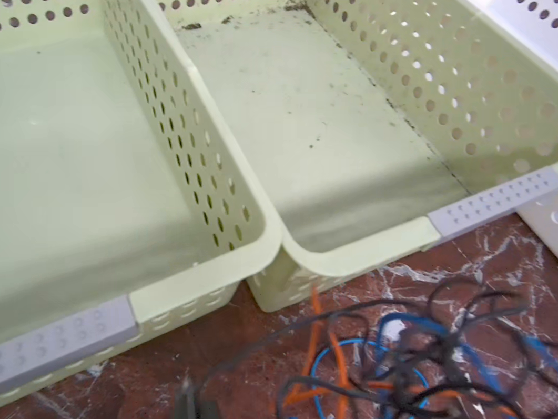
From where this photo was taken, how far away is the spot at pixel (195, 9)?

Seen from the camera, the spot at pixel (195, 9) lies at a depth of 329 millimetres.

Please report the distance between the lens and the spot at pixel (257, 250).

The estimated depth of the spot at pixel (257, 250) from the camera is 132 millimetres.

Pick the farther one: the spot at pixel (248, 16) or the spot at pixel (470, 285).

Of the spot at pixel (248, 16) and the spot at pixel (470, 285), the one sitting further away is the spot at pixel (248, 16).

